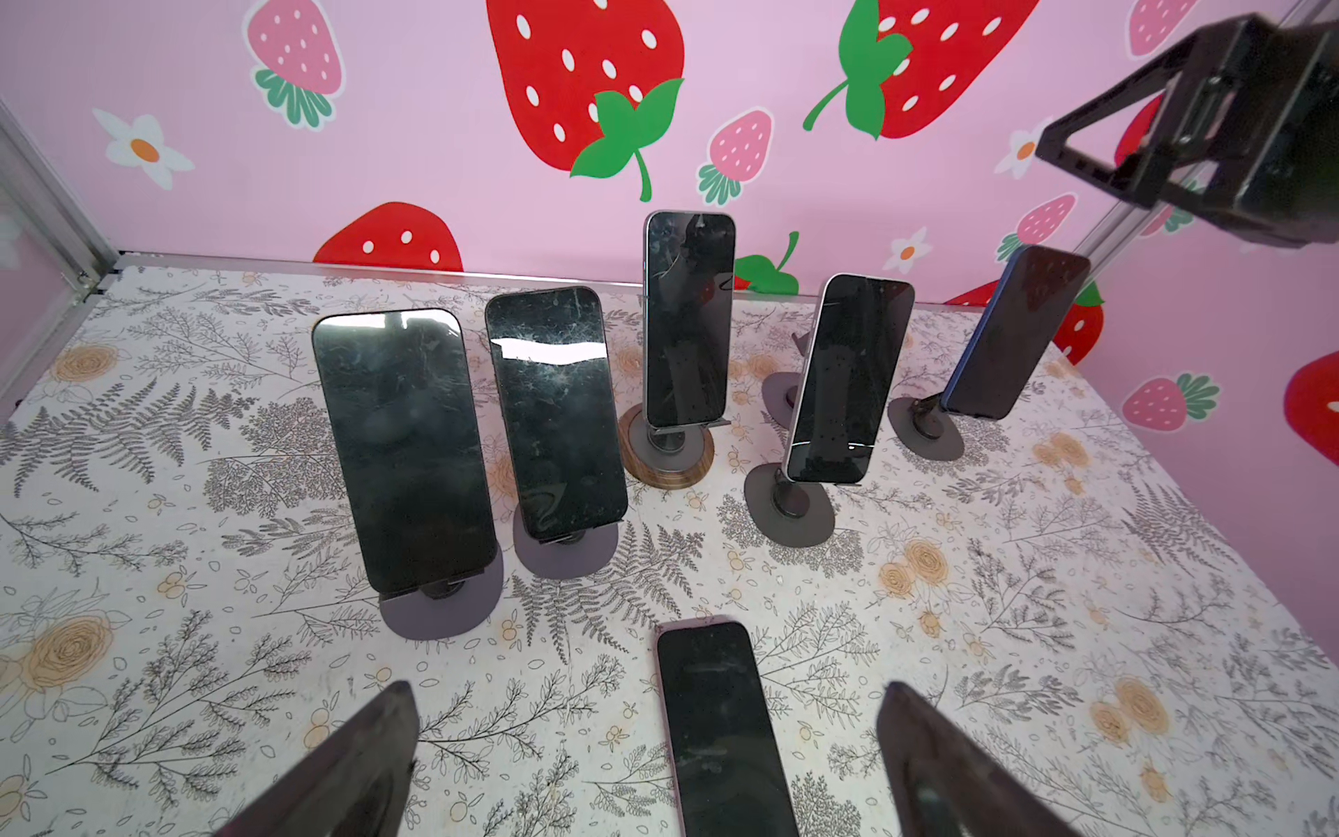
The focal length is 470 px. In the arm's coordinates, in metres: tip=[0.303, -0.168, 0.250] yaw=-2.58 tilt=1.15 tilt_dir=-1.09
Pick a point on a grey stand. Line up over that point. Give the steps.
Grey stand: pixel (788, 507)
Going straight down, the gripper lands at: (576, 801)
Error right in the picture ≈ 0.170 m
Error up in the picture ≈ 0.197 m
Picture right, in the arm's axes = (cos(yaw), sin(yaw)) = (cos(-2.58), sin(-2.58)) = (-0.846, -0.533)
Picture up, in the arm's axes = (-sin(yaw), cos(yaw)) = (0.533, -0.846)
Move = error right × picture right + error up × picture up = 0.170 × (-0.846, -0.533) + 0.197 × (0.533, -0.846) = (-0.039, -0.257) m
Goal = tip + move = (0.303, -0.168) + (-0.039, -0.257) = (0.264, -0.425) m
Distance to move = √((-0.039)² + (-0.257)²) = 0.260 m
Already lined up (within 0.02 m)? 0.260 ≥ 0.02, so no
